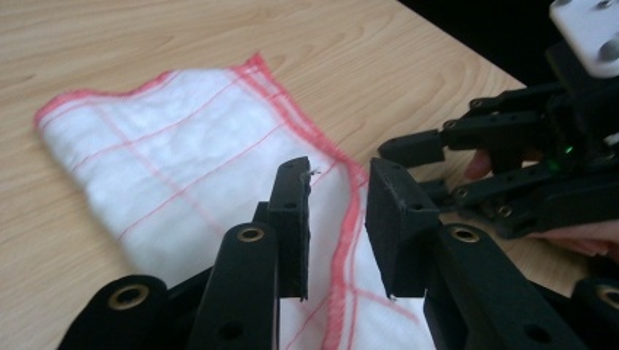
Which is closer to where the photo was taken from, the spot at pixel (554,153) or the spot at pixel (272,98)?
spot at pixel (554,153)
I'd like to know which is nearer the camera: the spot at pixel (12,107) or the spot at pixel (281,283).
spot at pixel (281,283)
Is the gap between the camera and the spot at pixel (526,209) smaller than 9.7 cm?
Nope
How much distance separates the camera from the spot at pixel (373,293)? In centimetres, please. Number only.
16.5
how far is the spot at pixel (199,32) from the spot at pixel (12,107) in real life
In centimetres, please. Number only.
14.2
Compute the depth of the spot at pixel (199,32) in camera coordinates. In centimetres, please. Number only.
26.8
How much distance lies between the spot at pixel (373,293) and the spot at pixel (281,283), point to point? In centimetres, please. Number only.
9.9
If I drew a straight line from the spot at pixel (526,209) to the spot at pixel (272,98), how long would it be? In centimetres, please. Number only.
17.4
